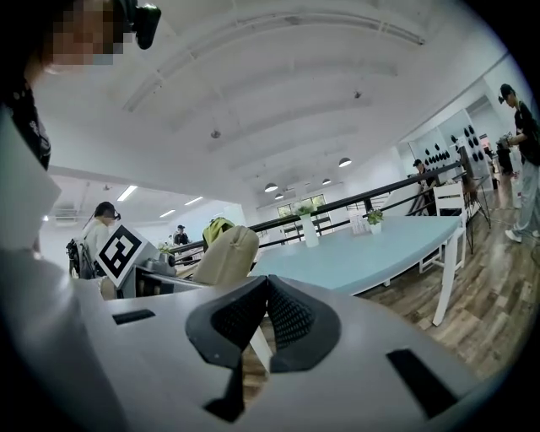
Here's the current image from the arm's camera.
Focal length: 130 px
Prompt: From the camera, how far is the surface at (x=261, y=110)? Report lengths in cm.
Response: ~256.6 cm

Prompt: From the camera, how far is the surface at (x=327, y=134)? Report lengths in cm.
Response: ~383.6 cm

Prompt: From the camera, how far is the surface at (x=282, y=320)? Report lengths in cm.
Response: ~8.0 cm

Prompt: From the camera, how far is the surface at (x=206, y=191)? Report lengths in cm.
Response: ~359.6 cm

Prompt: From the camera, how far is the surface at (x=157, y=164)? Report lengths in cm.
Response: ~201.2 cm

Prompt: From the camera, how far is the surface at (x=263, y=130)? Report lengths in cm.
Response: ~333.5 cm

